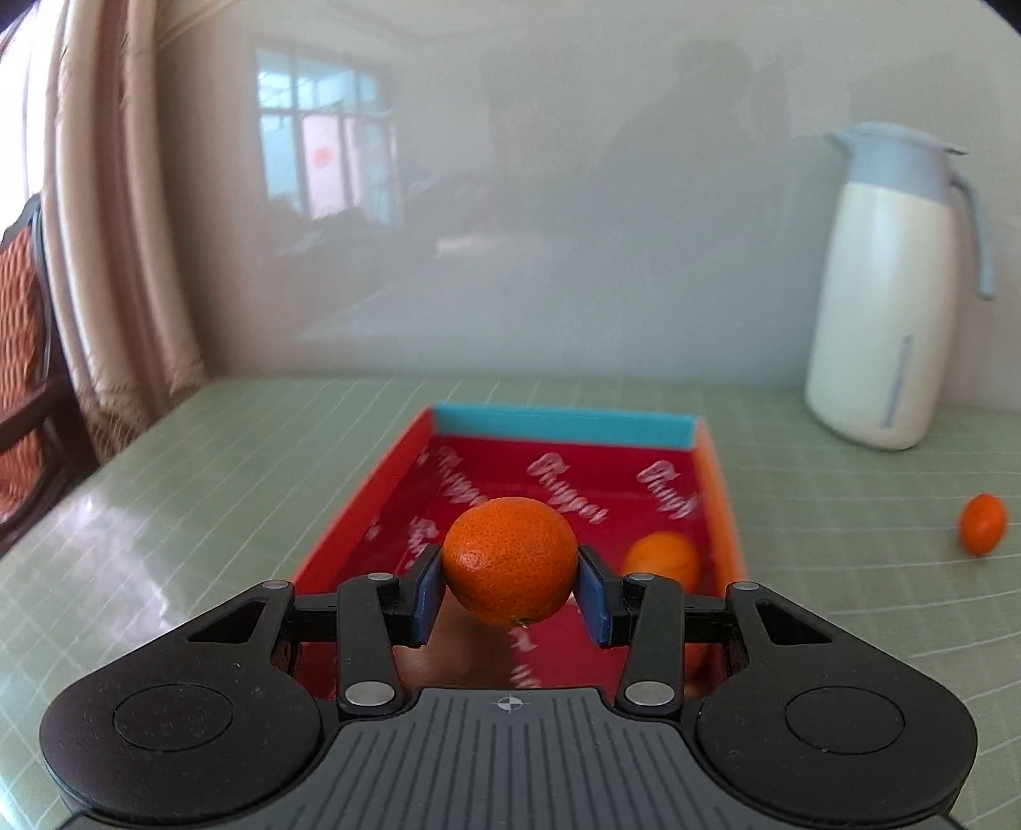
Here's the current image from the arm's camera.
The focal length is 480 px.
The mandarin at pixel column 508, row 551 less wide than 0.05 metres?
1. Yes
2. No
1. Yes
At what distance from the camera does the mandarin at pixel column 508, row 551 appear?
1. 0.072 metres
2. 0.044 metres
3. 0.027 metres
4. 0.118 metres
4. 0.118 metres
What's the length of the vector from the red box at pixel column 622, row 477 to the cream thermal flask at pixel column 887, row 304?
1. 0.116 metres
2. 0.248 metres
3. 0.170 metres
4. 0.079 metres
2. 0.248 metres
